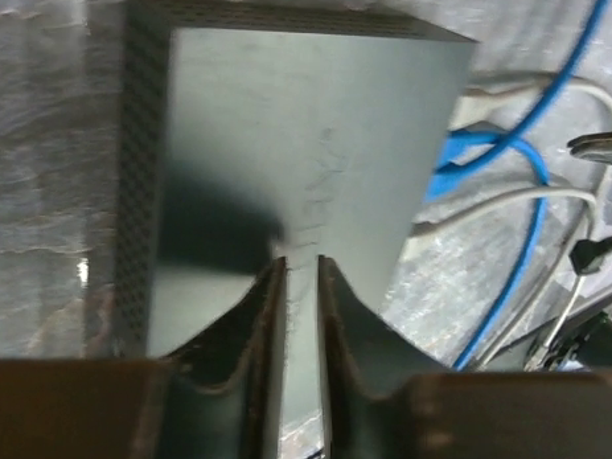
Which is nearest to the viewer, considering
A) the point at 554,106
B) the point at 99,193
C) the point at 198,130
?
the point at 198,130

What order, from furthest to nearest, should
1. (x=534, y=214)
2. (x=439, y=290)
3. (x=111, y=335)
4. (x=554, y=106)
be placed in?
(x=534, y=214) > (x=439, y=290) > (x=554, y=106) > (x=111, y=335)

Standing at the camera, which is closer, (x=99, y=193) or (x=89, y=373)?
(x=89, y=373)

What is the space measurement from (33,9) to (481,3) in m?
0.148

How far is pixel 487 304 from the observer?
0.367 meters

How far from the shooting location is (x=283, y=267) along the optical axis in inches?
5.54

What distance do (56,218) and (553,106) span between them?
0.239 metres

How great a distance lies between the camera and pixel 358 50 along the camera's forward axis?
12.5 centimetres

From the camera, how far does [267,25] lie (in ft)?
0.364

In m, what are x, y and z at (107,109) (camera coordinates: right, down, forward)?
(-0.047, -0.029, 0.122)

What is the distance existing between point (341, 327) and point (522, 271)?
31.9cm

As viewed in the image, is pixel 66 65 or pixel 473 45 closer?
pixel 66 65

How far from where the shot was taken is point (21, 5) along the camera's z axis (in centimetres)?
9.9

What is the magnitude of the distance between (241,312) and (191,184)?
3.2cm

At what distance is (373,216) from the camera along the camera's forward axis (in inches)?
6.67

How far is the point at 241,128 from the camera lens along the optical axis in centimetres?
11.7

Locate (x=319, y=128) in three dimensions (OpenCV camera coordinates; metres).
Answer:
(0.003, -0.026, 0.132)

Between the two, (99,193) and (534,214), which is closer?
(99,193)

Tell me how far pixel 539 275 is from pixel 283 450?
0.809 ft

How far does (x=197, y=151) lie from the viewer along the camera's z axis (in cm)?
11.3

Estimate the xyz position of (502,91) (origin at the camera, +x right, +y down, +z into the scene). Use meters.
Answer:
(0.086, -0.060, 0.224)

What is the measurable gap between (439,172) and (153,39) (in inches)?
4.99

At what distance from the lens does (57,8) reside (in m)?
0.103
